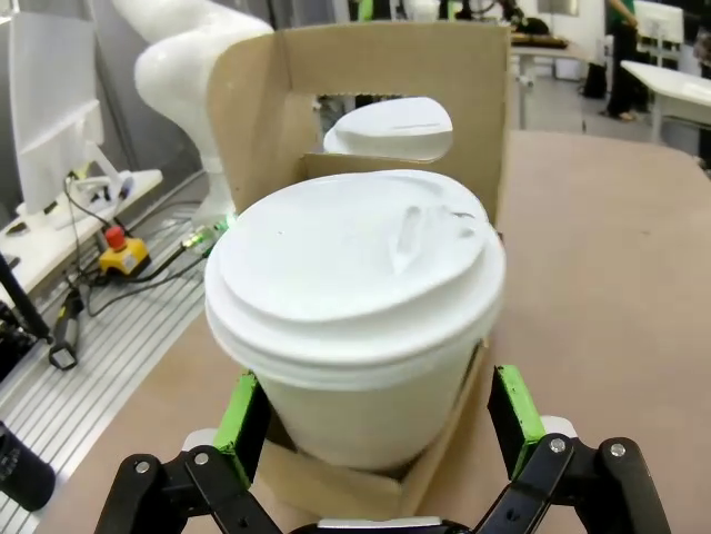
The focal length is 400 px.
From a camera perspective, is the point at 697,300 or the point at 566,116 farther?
the point at 566,116

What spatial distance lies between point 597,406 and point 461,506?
0.113 m

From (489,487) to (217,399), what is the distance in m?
0.201

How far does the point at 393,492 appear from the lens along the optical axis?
0.137 metres

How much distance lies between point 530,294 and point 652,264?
0.145 m

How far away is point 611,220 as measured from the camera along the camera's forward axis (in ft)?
1.272

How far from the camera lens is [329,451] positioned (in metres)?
0.134

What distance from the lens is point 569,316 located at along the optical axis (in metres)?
0.292

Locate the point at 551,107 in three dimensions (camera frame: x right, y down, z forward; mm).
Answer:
(1927, -1654, 3417)

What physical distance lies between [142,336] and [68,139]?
468mm

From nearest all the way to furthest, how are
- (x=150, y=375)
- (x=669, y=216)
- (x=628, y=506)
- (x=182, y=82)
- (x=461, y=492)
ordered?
(x=628, y=506) < (x=461, y=492) < (x=150, y=375) < (x=669, y=216) < (x=182, y=82)

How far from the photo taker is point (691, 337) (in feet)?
0.797

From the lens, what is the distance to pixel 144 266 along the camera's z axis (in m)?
0.738

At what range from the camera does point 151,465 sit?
8.6 cm

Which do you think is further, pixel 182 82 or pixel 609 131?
pixel 609 131

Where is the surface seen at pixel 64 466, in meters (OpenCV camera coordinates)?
(-0.379, 0.248, 0.386)

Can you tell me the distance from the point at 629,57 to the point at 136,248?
4.287 m

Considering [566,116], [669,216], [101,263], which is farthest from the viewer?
[566,116]

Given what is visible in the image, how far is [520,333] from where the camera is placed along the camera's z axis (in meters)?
0.289

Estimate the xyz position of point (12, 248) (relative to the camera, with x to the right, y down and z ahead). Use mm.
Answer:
(-852, -68, 743)

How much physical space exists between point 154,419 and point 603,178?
1.916 ft

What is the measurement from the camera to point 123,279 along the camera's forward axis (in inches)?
27.46

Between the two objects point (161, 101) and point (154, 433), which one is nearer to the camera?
point (154, 433)
